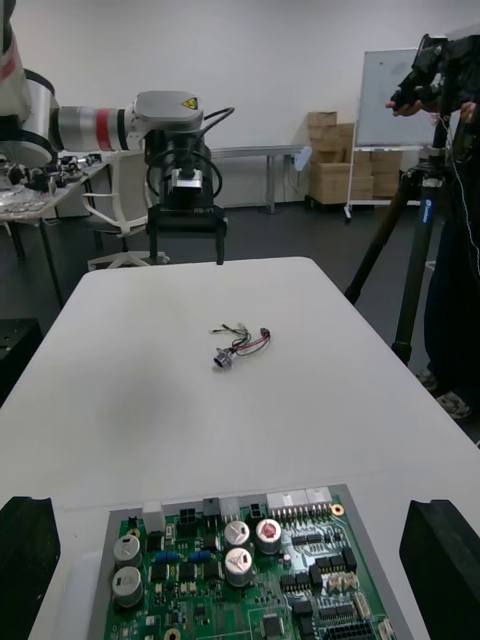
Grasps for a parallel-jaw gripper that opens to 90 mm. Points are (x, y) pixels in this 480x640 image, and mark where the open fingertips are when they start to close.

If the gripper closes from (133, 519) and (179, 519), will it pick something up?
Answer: Yes

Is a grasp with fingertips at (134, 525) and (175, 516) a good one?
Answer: Yes

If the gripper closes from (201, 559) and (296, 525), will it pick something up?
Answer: Yes

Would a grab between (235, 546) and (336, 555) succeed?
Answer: No

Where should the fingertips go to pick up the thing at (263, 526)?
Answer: [[209, 555], [295, 556]]

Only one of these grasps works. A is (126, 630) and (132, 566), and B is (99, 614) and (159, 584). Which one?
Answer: B

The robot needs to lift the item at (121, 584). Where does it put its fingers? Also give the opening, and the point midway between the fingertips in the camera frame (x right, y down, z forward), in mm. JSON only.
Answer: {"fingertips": [[90, 598], [168, 588]], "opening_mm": 50, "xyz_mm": [-68, 176, 251]}

